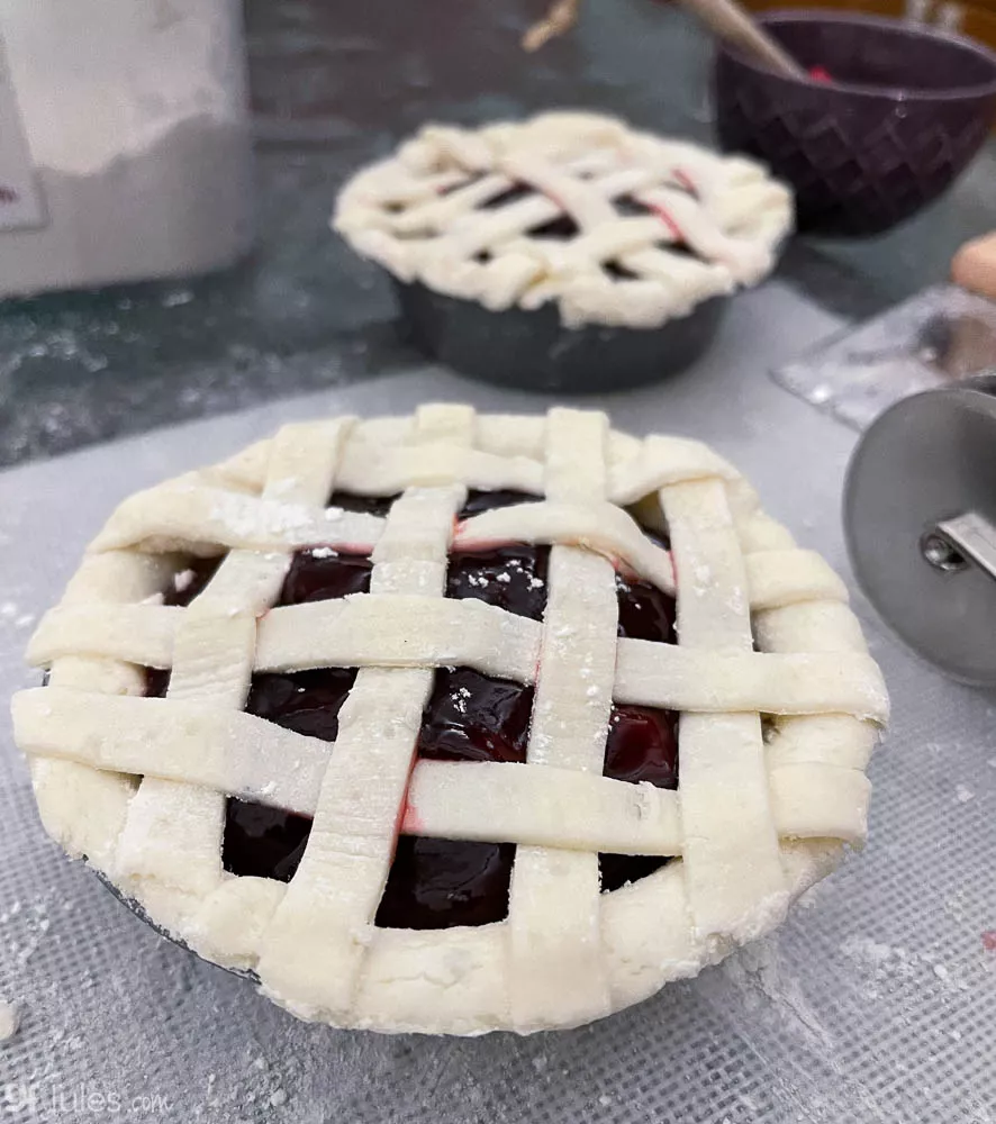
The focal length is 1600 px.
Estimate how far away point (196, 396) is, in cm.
53.8
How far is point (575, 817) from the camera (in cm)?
31.6
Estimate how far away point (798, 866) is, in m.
0.324
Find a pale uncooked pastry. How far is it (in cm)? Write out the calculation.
Location: (398, 641)
Endpoints: (14, 708), (877, 728)
Size in pixels = √((877 − 14)² + (728 − 708)²) = 863 px
Real size ≈ 18.1 cm
Distance from the camera = focal length × real size ÷ size in pixels = 1600 × 18.1 ÷ 863 = 33.6 cm
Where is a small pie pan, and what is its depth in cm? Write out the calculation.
Location: (551, 343)
Endpoints: (403, 329), (699, 353)
Size in pixels = √((699 − 403)² + (353 − 329)²) = 297 px
Real size ≈ 9.7 cm
Distance from the camera = focal length × real size ÷ size in pixels = 1600 × 9.7 ÷ 297 = 52.3 cm
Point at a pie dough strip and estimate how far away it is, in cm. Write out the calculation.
Location: (432, 781)
Endpoints: (14, 727), (857, 835)
Size in pixels = √((857 − 14)² + (835 − 727)²) = 850 px
Real size ≈ 17.2 cm
Distance from the camera = focal length × real size ÷ size in pixels = 1600 × 17.2 ÷ 850 = 32.4 cm
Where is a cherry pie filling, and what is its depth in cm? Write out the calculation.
Location: (447, 725)
Endpoints: (151, 694), (677, 716)
Size in pixels = √((677 − 151)² + (716 − 694)²) = 526 px
Real size ≈ 11.0 cm
Distance from the camera = focal length × real size ÷ size in pixels = 1600 × 11.0 ÷ 526 = 33.5 cm
